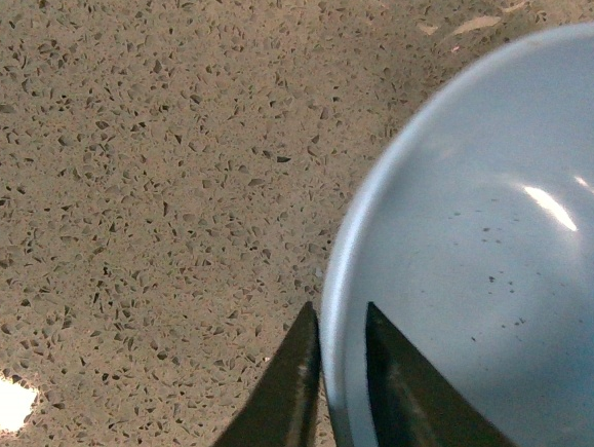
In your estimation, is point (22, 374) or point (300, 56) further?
point (300, 56)

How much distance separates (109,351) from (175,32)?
98 millimetres

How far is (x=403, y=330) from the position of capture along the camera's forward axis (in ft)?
0.402

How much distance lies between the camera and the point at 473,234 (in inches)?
5.05

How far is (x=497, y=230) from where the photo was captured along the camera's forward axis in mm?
130

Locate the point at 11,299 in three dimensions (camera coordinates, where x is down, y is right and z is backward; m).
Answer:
(0.021, -0.080, -0.114)

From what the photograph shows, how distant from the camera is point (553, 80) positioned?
97 mm

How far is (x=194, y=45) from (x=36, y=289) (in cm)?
8.6

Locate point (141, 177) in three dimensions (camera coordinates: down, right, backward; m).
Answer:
(-0.014, -0.047, -0.122)

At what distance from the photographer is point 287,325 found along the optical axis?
13.0 centimetres

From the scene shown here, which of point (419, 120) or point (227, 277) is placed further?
point (227, 277)

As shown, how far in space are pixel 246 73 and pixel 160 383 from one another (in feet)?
0.325

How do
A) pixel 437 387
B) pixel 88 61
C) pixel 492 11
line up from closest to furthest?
pixel 437 387 < pixel 88 61 < pixel 492 11

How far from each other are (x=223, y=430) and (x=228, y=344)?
0.026 metres

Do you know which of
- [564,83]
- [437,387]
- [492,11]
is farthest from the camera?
[492,11]

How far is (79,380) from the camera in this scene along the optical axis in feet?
0.382

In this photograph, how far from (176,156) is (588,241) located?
134 millimetres

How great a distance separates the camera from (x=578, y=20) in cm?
15.7

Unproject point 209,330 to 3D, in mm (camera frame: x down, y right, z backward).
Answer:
(33, -27, -125)

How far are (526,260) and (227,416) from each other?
0.107 m

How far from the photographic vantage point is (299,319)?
88 millimetres

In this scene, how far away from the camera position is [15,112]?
4.58 inches

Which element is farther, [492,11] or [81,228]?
[492,11]
